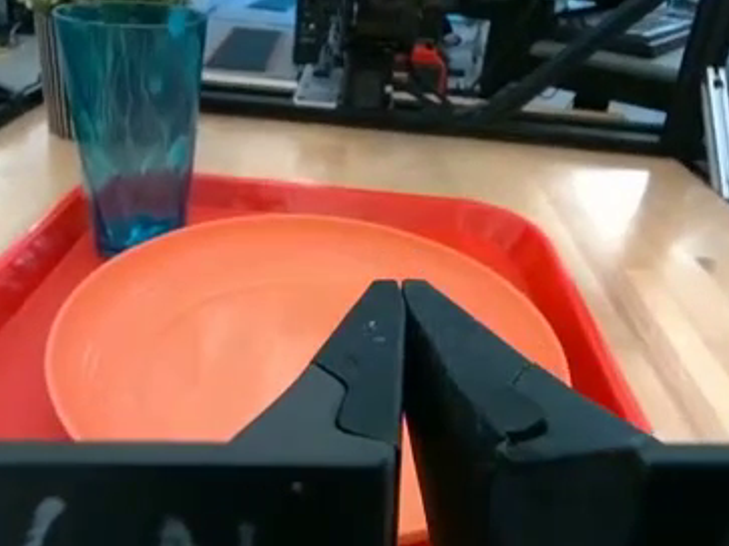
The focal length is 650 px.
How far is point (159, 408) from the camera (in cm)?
30.0
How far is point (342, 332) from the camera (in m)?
0.085
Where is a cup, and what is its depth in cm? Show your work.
Location: (131, 43)
Opposite edges: (75, 129), (195, 129)
Size in pixels = 195 - 75 = 120 px
True size ≈ 7.2 cm
Distance = focal length × true size / size in pixels = 650 × 7.2 / 120 = 39.0 cm
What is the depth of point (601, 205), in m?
0.599
